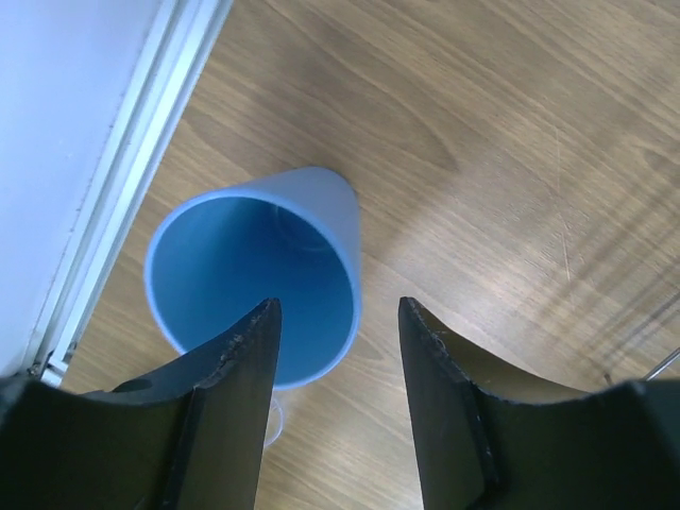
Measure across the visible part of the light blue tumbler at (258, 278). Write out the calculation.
True size ≈ 8.5 cm
Endpoints: (145, 282), (359, 276)
Size in pixels = √((359 - 145)² + (282 - 276)²) = 214 px
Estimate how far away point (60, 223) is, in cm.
31.6
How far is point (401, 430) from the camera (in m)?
0.340
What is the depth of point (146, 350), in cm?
34.4
